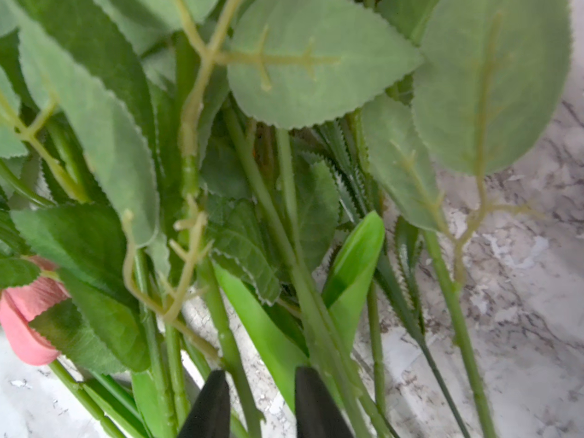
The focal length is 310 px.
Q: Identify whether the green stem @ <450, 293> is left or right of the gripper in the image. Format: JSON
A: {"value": "right"}
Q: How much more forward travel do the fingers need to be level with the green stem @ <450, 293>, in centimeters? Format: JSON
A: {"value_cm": 3.7}
